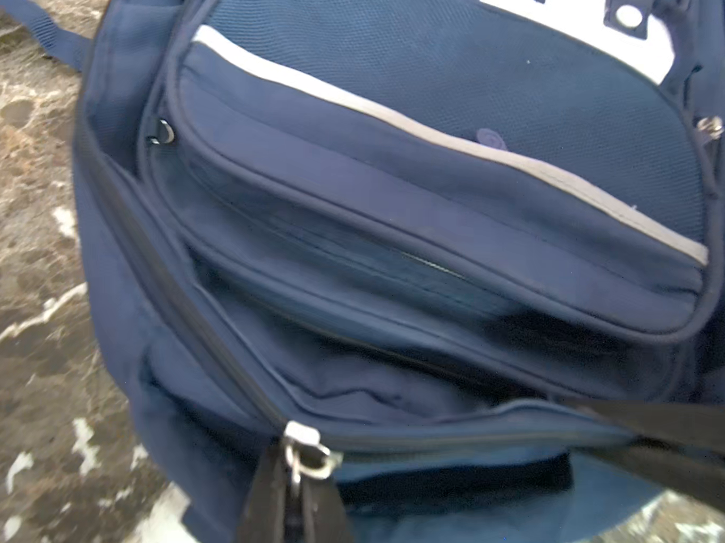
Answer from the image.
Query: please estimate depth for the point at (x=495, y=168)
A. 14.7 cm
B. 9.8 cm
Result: A.
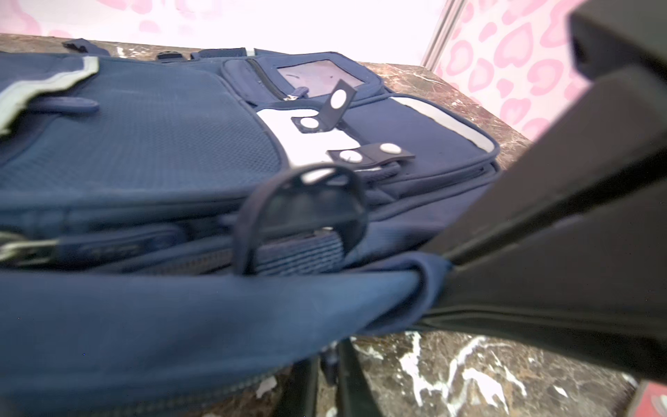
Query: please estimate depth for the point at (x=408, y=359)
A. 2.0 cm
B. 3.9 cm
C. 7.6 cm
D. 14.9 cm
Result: D.
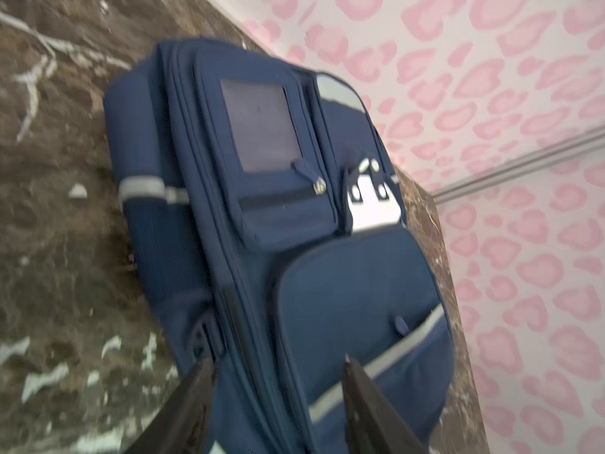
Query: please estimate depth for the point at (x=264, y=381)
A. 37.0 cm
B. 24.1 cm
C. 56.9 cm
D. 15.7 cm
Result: D.
